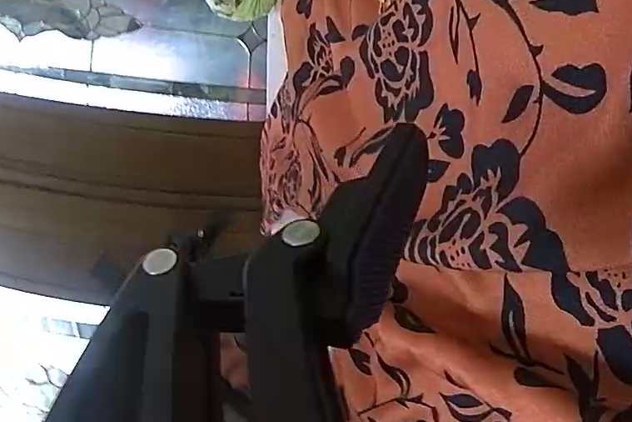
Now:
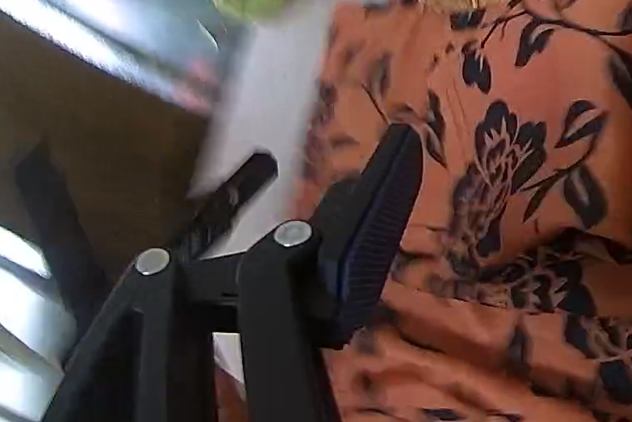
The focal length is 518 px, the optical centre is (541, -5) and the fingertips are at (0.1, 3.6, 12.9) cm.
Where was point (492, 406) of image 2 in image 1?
[482, 397]
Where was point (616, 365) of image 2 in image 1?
[616, 333]
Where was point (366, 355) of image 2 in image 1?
[379, 341]
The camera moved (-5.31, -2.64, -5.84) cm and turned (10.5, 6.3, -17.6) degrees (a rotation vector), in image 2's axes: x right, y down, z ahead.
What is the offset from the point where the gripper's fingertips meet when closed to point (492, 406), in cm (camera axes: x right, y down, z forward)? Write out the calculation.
In image 1: (482, 397)
Lens distortion: too large to triangulate
Depth by eye ≈ 16.1 cm
Right of the camera ≈ -2.0 cm
Down from the camera ≈ 16.8 cm
Offset = (right, down, depth) − fingertips = (-2.0, 16.8, 16.1) − (0.1, 3.6, 12.9) = (-2.1, 13.2, 3.2) cm
Would the fingertips close on that exact spot? no
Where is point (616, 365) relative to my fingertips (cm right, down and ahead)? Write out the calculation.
In image 1: (616, 333)
Lens distortion: too large to triangulate
Depth by eye ≈ 15.3 cm
Right of the camera ≈ 2.8 cm
Down from the camera ≈ 13.6 cm
Offset = (right, down, depth) − fingertips = (2.8, 13.6, 15.3) − (0.1, 3.6, 12.9) = (2.7, 10.0, 2.4) cm
Would the fingertips close on that exact spot? no
